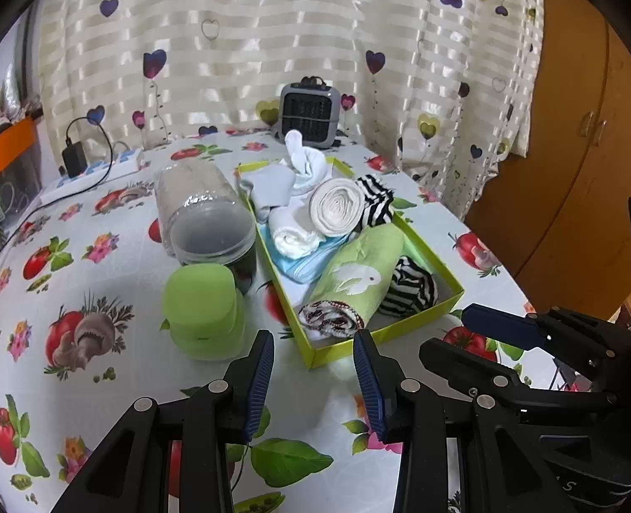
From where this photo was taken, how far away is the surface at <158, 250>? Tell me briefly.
The surface at <158, 250> lies at roughly 247 mm from the camera.
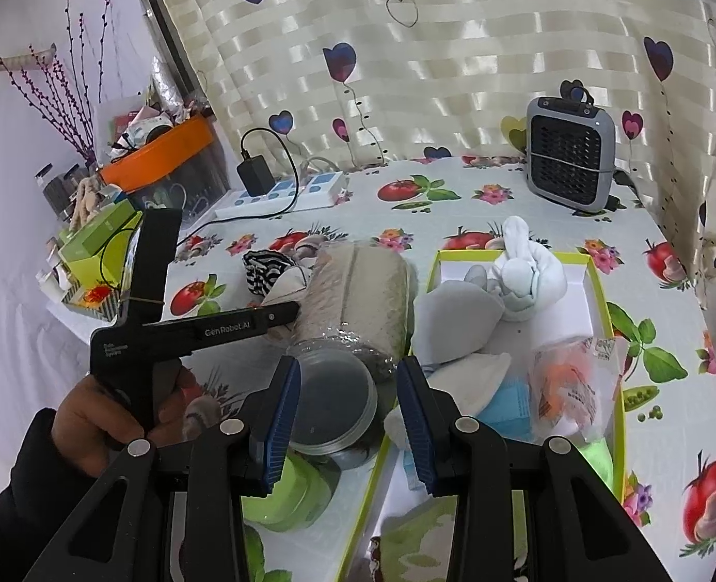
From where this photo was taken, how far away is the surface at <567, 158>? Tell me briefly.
The surface at <567, 158> lies at roughly 287 mm from the camera.
